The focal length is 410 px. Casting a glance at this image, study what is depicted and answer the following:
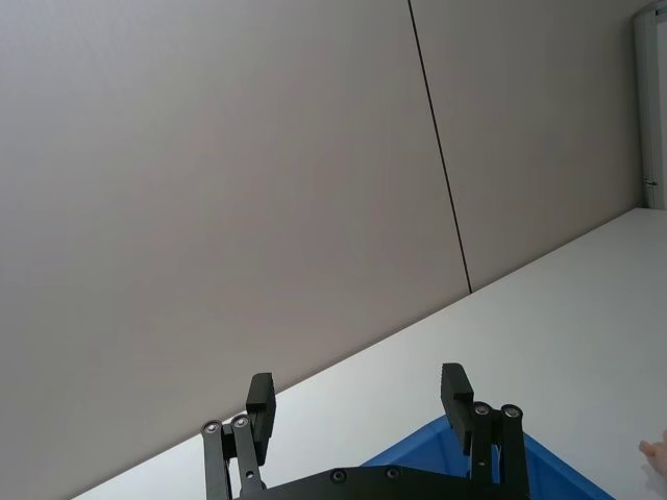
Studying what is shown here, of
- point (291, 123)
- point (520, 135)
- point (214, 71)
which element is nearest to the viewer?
point (214, 71)

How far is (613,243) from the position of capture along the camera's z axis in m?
0.700

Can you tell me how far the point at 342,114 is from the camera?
1.788 ft

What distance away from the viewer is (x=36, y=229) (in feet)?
1.413

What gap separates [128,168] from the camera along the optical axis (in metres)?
0.456

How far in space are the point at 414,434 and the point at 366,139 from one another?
1.240ft

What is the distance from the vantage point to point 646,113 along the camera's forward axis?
72.6 cm

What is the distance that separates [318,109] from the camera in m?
0.532

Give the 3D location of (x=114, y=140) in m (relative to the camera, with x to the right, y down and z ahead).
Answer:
(-0.242, -0.114, 0.446)

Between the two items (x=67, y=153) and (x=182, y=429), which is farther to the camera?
(x=182, y=429)

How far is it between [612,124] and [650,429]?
567 millimetres

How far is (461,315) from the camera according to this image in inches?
24.77

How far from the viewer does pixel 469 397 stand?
0.497 ft

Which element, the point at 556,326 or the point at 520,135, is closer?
the point at 556,326

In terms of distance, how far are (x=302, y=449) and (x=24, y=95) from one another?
47.2 centimetres

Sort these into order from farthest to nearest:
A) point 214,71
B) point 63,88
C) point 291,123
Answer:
point 291,123
point 214,71
point 63,88

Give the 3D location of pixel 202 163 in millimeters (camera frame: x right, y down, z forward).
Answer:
(-157, -96, 486)

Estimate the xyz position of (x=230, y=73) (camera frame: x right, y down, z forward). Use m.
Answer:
(-0.124, -0.201, 0.483)

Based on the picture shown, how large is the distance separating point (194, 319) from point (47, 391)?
17.3cm

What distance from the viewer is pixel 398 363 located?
0.563 meters

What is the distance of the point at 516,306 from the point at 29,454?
2.129 ft

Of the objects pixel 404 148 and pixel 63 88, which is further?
pixel 404 148

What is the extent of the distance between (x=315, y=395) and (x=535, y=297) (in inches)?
14.10
